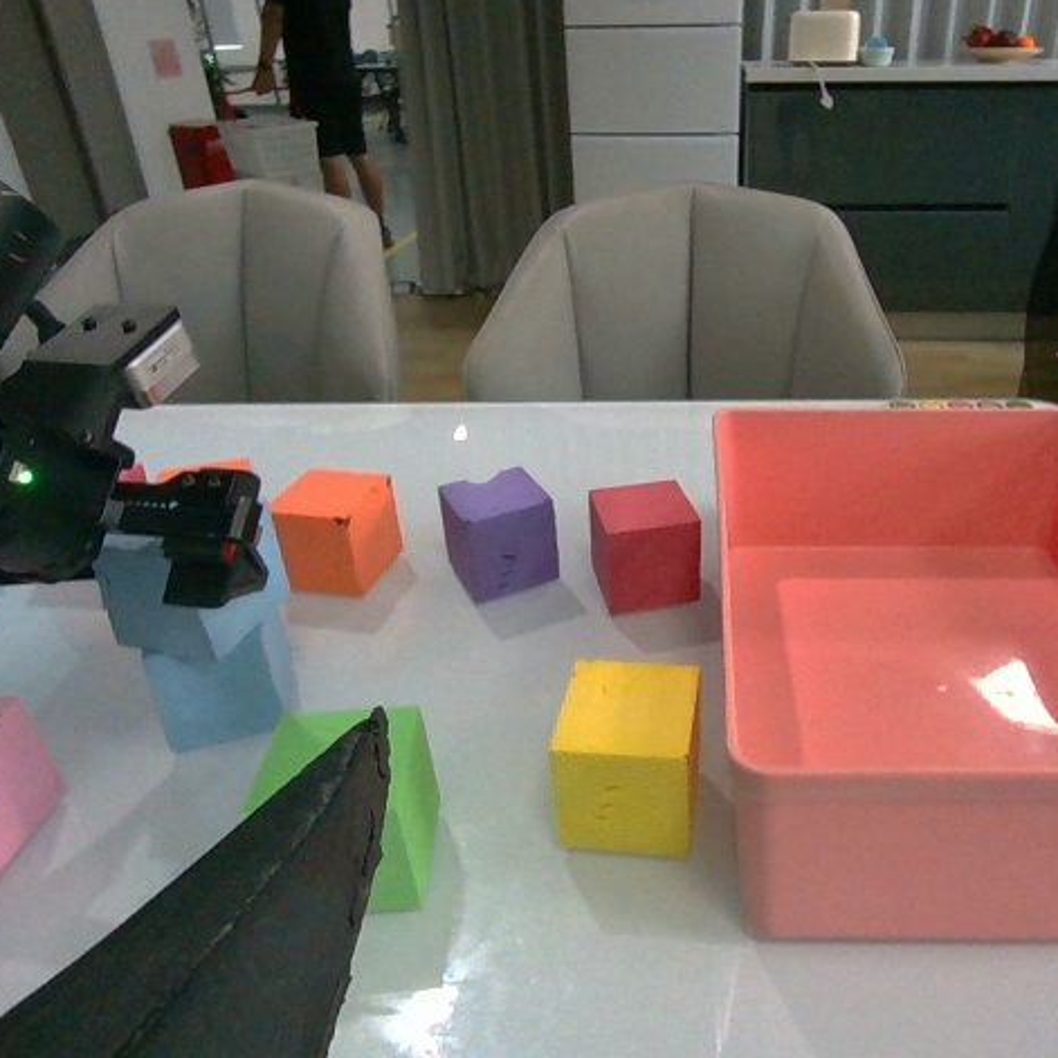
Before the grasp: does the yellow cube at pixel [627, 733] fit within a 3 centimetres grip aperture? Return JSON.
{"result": false}

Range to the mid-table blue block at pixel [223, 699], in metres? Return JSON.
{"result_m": 0.458}

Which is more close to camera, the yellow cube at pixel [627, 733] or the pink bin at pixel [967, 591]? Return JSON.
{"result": "yellow cube"}

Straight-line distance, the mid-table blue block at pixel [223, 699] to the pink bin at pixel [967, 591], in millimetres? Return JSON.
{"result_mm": 445}

